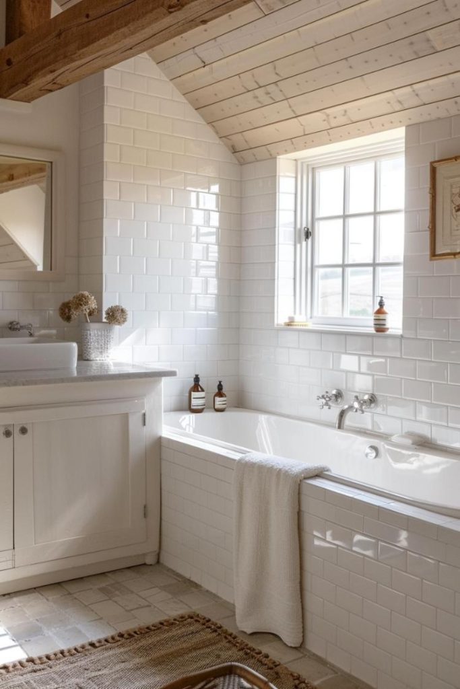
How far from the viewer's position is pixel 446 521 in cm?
233

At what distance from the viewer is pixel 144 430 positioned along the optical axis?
3.72 meters

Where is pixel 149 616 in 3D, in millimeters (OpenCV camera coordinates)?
(-330, 1122, 3123)

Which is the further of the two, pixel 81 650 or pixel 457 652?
pixel 81 650

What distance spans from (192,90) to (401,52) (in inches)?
57.1

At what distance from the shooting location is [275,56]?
373 cm

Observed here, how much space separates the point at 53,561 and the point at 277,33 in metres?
2.67

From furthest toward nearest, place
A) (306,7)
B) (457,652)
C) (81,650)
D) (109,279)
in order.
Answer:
(109,279)
(306,7)
(81,650)
(457,652)

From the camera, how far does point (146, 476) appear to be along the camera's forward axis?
3.74m

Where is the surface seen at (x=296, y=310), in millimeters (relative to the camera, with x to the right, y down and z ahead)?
(402, -205, 4574)

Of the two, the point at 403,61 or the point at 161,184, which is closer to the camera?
the point at 403,61

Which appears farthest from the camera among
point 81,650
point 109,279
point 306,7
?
point 109,279

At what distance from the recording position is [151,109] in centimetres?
429

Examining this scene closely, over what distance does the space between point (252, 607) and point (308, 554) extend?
1.22 feet

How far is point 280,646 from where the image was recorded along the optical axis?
9.36ft

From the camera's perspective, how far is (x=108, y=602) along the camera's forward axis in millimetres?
3279

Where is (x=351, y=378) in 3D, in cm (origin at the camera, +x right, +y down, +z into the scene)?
(64, 18, 401)

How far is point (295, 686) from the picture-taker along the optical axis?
2.55m

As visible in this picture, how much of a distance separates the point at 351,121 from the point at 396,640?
2.50 metres

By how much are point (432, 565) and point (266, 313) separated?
2.47 m

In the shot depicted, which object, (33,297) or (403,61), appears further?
(33,297)

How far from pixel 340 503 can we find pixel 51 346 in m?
1.60

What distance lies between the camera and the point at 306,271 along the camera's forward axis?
455cm
